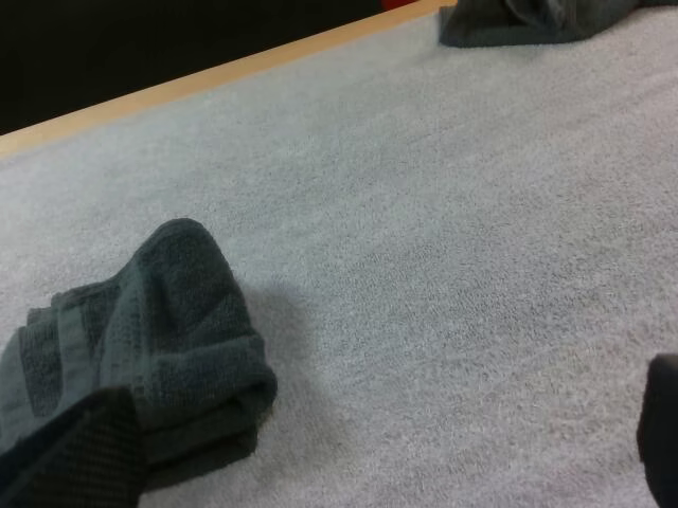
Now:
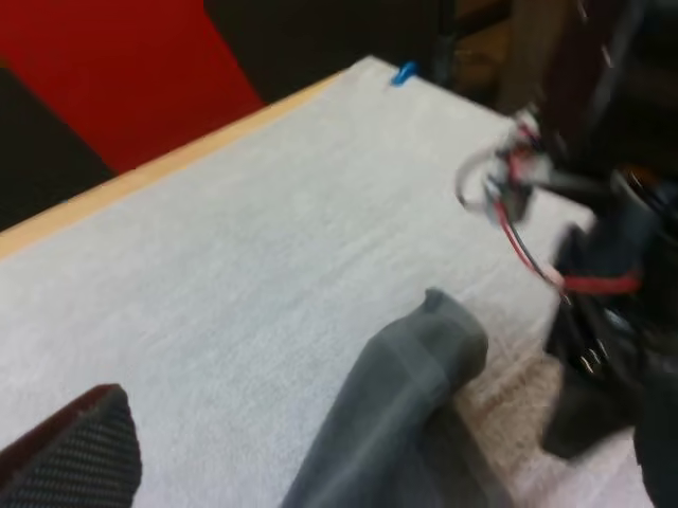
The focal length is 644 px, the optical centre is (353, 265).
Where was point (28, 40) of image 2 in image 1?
out of view
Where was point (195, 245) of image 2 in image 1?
[475, 63]
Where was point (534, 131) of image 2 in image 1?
out of view
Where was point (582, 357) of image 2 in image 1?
out of view
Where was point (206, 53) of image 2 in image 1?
out of view
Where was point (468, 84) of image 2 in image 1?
out of view
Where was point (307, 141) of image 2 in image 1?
out of view
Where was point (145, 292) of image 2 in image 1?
[416, 98]
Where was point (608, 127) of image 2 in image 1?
out of view
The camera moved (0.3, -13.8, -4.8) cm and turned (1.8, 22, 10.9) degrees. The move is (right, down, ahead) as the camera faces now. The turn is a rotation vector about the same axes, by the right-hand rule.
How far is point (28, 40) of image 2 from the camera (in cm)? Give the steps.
Same point in image 1: out of view, so can't triangulate
Depth by eye ≈ 78.6 cm
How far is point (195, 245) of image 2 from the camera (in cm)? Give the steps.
Same point in image 1: (475, 63)
Lens distortion: small
Corrected for the turn = (475, 63) rotated by (-1.8, -22, -10.9) degrees = (187, 87)
Shift in y = 87 - 245 = -158 px
Pixels from centre = 87 - 265 = -178 px
Depth = (focal length × move down - pixels from centre × move ahead) / shift = (644 × (-13.8) - (-178) × (-4.8)) / (-158) = (-8887.2 - 854.4) / (-158) = -9741.6 / (-158) = 61.7 cm
